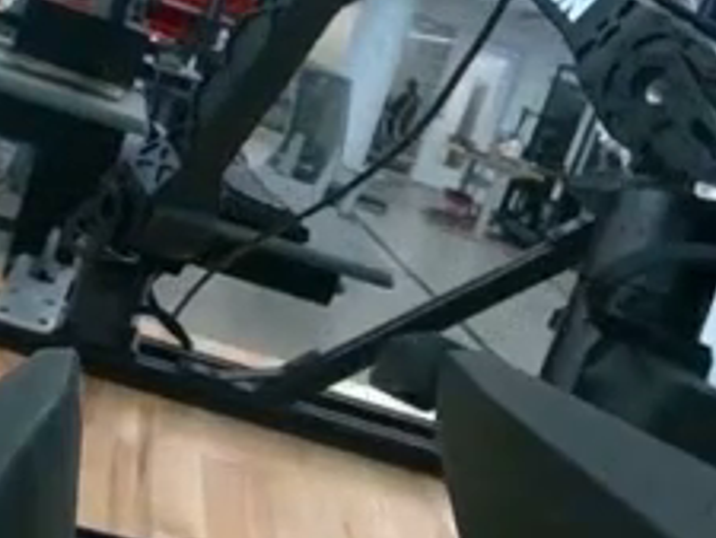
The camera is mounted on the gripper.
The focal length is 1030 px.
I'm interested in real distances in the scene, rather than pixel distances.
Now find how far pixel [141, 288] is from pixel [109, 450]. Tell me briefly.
The estimated distance from pixel [141, 288] to pixel [109, 450] is 14.9 cm.
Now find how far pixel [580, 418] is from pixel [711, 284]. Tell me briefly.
The estimated distance from pixel [580, 418] to pixel [711, 284] is 38.5 cm.
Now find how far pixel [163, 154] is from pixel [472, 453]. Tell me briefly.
The estimated distance from pixel [163, 154] to pixel [472, 453] is 64.6 cm.
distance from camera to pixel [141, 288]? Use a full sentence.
Seen from the camera, pixel [141, 288] lies at a depth of 76.4 cm.
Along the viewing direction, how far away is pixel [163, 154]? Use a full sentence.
The estimated depth of pixel [163, 154] from the camera is 72.2 cm.
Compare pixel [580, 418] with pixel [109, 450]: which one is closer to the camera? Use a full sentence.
Of pixel [580, 418] and pixel [109, 450], nearest the camera position is pixel [580, 418].
